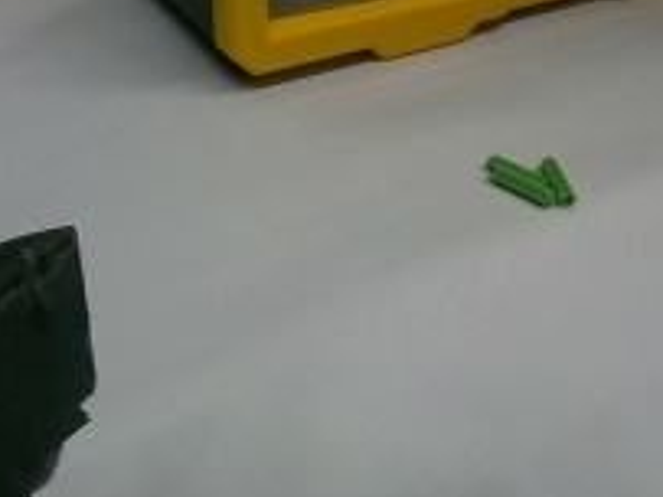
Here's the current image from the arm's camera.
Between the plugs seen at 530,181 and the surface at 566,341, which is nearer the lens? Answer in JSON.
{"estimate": "surface at 566,341"}

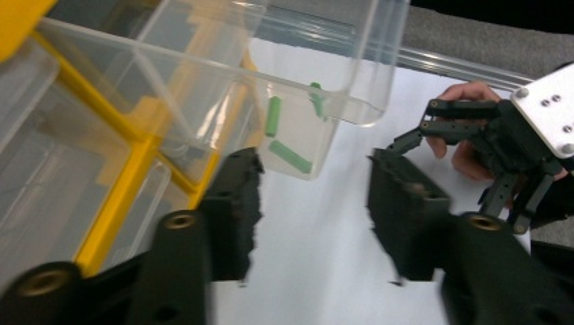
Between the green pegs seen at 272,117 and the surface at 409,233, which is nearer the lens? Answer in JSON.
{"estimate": "surface at 409,233"}

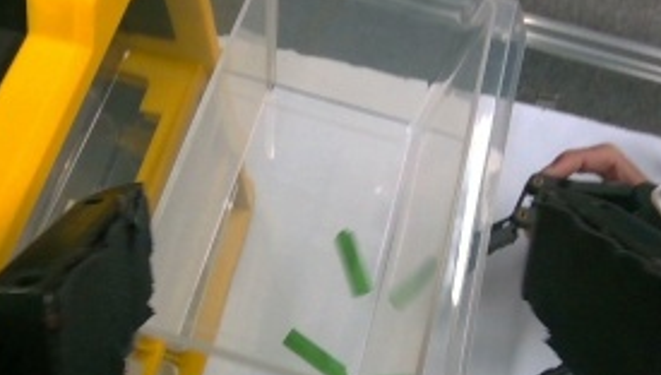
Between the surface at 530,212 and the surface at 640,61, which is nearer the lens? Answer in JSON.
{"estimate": "surface at 530,212"}

